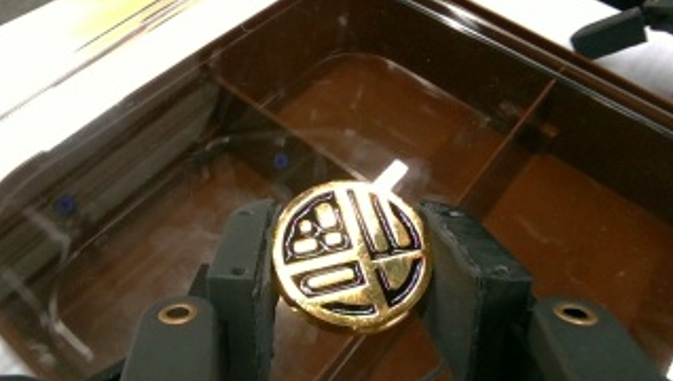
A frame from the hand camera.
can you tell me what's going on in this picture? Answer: a dark two-fingered gripper has a round gold piece with a black design between its fingers, above a brown compartment box with a clear, shiny cover.
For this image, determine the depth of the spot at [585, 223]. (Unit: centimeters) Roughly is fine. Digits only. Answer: 25
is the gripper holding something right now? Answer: yes, it is
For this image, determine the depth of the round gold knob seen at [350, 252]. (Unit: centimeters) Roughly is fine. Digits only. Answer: 9
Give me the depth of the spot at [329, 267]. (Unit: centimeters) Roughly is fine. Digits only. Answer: 9
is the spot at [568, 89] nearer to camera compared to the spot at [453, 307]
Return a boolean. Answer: False
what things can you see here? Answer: a round gold piece with a black pattern, two dark gripper fingers, and a brown box split into compartments under a clear, shiny cover.
